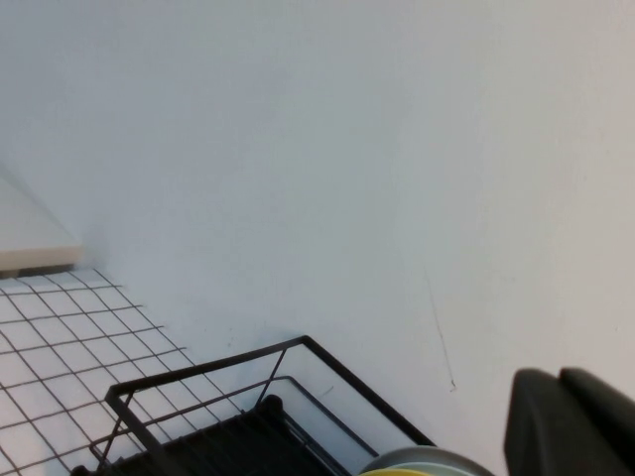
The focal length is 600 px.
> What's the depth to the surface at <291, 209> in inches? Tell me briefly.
The estimated depth of the surface at <291, 209> from the camera is 26.5 in.
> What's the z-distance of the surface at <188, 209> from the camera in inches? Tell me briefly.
In camera coordinates, the surface at <188, 209> has a depth of 29.8 in.
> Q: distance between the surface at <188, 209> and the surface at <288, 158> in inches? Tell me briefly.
The Euclidean distance from the surface at <188, 209> to the surface at <288, 158> measures 6.5 in.
